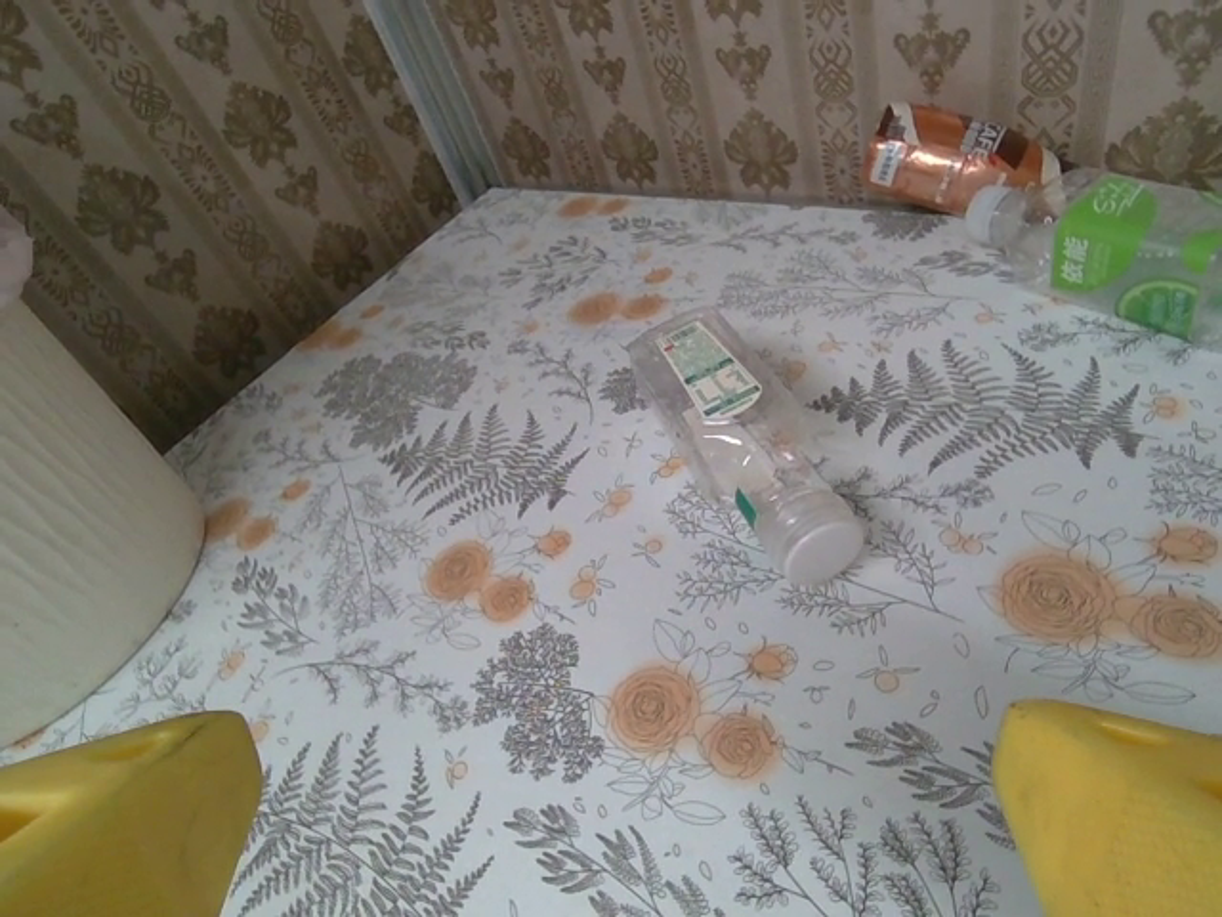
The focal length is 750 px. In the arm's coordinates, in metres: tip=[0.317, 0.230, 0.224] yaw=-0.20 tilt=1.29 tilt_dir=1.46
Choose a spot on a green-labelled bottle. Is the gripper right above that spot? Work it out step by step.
Green-labelled bottle: pixel (1127, 249)
Going straight down, the gripper lands: below the image
Offset right in the image ≈ 0.215 m
Offset up in the image ≈ 0.287 m
Image right, in the arm's axes = (cos(yaw), sin(yaw)) = (cos(-0.20), sin(-0.20)) = (0.980, -0.199)
Image up, in the arm's axes = (-sin(yaw), cos(yaw)) = (0.199, 0.980)
Move = offset right * image right + offset up * image up = 0.215 * (0.980, -0.199) + 0.287 * (0.199, 0.980) = (0.268, 0.238) m
New position = tip + move = (0.317, 0.230) + (0.268, 0.238) = (0.585, 0.468) m
Distance to move = sqrt(0.268^2 + 0.238^2) = 0.358 m
Lined up (within 0.02 m)? 0.358 >= 0.02, so no
